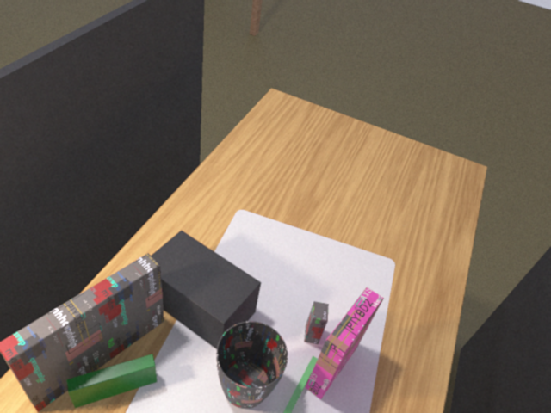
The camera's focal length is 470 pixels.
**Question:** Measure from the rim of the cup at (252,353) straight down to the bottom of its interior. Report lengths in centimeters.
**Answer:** 9cm.

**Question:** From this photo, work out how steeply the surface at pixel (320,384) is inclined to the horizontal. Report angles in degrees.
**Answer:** 90 degrees.

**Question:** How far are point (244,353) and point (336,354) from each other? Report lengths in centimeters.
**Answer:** 15cm.

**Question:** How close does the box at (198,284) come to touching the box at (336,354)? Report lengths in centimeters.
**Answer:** 13cm.

